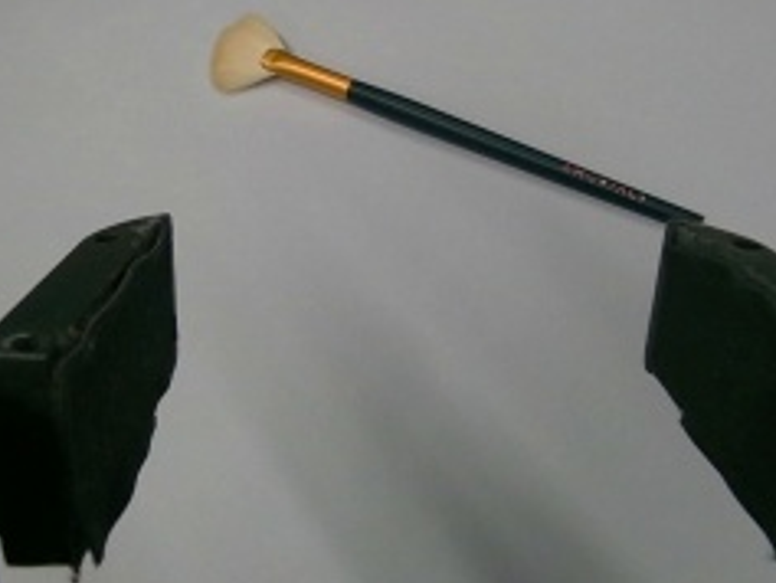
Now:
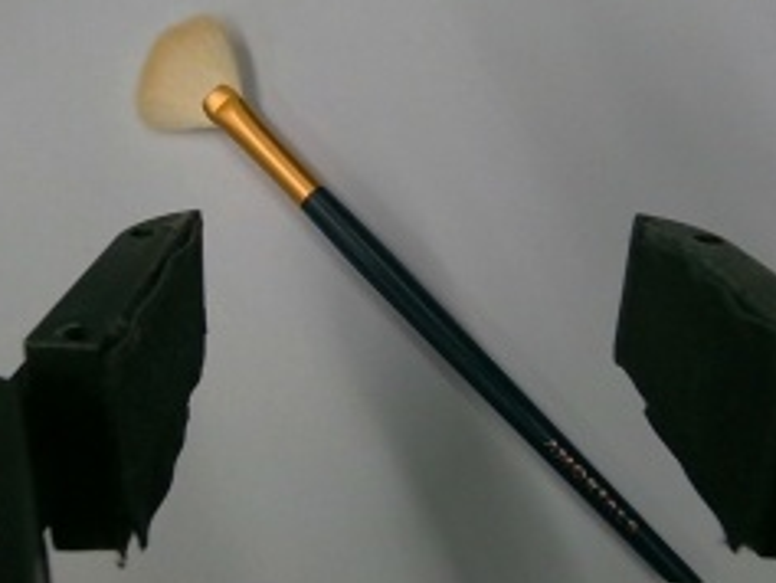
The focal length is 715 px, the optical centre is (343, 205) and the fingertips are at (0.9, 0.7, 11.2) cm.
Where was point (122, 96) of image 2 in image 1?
[199, 77]
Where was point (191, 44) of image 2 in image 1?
[243, 32]
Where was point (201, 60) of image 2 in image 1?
[253, 39]
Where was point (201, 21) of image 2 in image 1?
[249, 18]
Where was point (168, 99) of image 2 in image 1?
[233, 68]
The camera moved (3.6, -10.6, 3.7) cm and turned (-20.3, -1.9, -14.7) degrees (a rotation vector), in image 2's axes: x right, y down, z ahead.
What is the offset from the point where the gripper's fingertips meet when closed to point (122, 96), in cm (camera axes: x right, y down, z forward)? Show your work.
Same point in image 1: (199, 77)
Lens distortion: small
Corrected for the turn = (199, 77) rotated by (20.3, 1.9, 14.7) degrees = (282, -247)
Shift in y = -247 - 96 = -343 px
Pixels from centre = -247 - 205 = -452 px
Depth = (focal length · move down - pixels from centre · move ahead) / shift = (715 · (-10.6) - (-452) · 3.7) / (-343) = (-7579 - (-1672.4)) / (-343) = -5906.6 / (-343) = 17.2 cm
Right of the camera = (x - centre x) · depth / focal length = (122 - 343) · 17.2 / 715 = -5.3 cm
Down from the camera = (y - centre y) · depth / focal length = (96 - 205) · 17.2 / 715 = -2.6 cm
Offset = (right, down, depth) - fingertips = (-5.3, -2.6, 17.2) - (0.9, 0.7, 11.2) = (-6.2, -3.3, 6.0) cm
If I closed now, would that point be between the fingertips? no
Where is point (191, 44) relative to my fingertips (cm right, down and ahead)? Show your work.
Same point in image 1: (243, 32)
Lens distortion: small
Corrected for the turn = (243, 32) rotated by (20.3, 1.9, 14.7) degrees = (343, -293)
Shift in y = -293 - 44 = -337 px
Pixels from centre = -293 - 205 = -498 px
Depth = (focal length · move down - pixels from centre · move ahead) / shift = (715 · (-10.6) - (-498) · 3.7) / (-337) = (-7579 - (-1842.6)) / (-337) = -5736.4 / (-337) = 17.0 cm
Right of the camera = (x - centre x) · depth / focal length = (191 - 343) · 17.0 / 715 = -3.6 cm
Down from the camera = (y - centre y) · depth / focal length = (44 - 205) · 17.0 / 715 = -3.8 cm
Offset = (right, down, depth) - fingertips = (-3.6, -3.8, 17.0) - (0.9, 0.7, 11.2) = (-4.5, -4.5, 5.8) cm
If I closed now, would that point be between the fingertips? no
